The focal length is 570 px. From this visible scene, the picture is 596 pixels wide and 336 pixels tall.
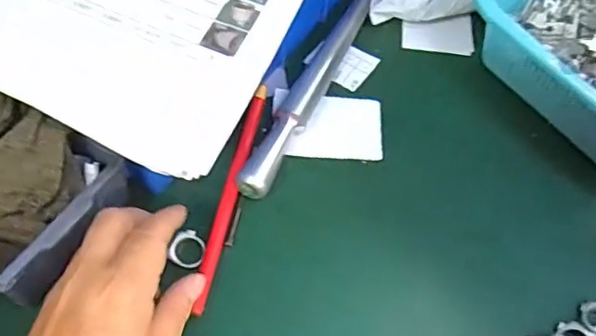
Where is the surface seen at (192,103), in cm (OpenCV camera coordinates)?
(-5.5, -3.4, 29.9)

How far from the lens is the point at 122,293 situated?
0.893 feet

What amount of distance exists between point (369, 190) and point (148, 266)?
0.16m

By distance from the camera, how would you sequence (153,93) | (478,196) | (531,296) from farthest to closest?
1. (478,196)
2. (531,296)
3. (153,93)

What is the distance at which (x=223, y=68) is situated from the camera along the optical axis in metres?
0.31

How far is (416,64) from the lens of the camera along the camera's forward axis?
440mm

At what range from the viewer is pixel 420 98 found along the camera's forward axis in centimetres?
42.5

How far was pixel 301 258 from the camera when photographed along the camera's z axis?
1.184 feet

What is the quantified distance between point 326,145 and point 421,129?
73 millimetres

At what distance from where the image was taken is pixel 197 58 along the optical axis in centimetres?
31.1

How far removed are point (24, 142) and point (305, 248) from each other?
17.5 cm

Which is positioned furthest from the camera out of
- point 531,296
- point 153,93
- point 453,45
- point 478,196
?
point 453,45

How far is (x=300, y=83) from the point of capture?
1.320 feet

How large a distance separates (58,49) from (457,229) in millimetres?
264

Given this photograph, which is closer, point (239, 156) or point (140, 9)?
point (140, 9)

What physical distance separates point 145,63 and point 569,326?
0.29 metres

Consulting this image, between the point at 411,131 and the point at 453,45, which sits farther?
the point at 453,45

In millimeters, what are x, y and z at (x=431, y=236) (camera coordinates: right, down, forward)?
(86, 44, 368)

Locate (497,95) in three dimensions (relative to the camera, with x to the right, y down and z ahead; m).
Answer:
(0.151, -0.055, 0.434)

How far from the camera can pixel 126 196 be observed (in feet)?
1.19

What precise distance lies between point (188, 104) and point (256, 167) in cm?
7.9

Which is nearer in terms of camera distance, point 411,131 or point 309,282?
point 309,282

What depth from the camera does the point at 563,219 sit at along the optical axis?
1.243 feet
